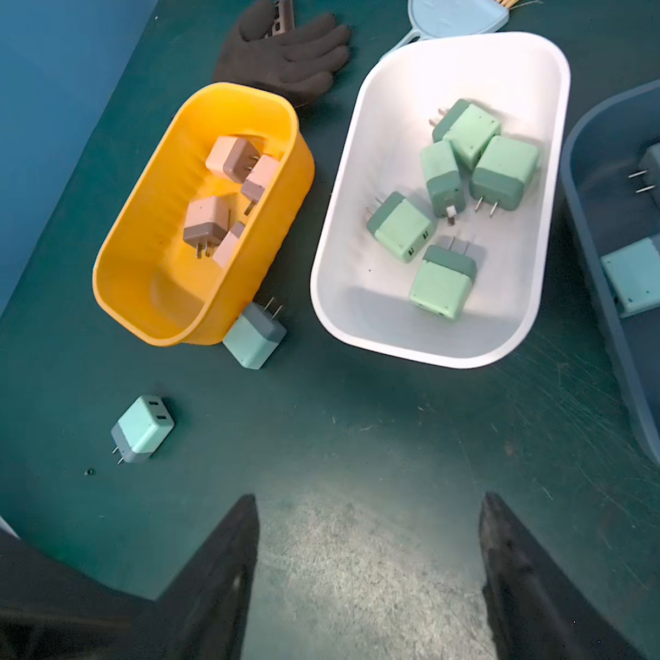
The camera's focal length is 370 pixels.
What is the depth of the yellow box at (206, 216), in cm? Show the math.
Real size ≈ 16.6 cm
Edges: (139, 179), (276, 254)
Apparent size = √((276 - 139)² + (254 - 179)²) = 156 px
Distance = focal length × real size / apparent size = 370 × 16.6 / 156 = 39.4 cm
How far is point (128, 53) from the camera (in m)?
0.57
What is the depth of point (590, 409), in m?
0.26
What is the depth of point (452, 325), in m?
0.31
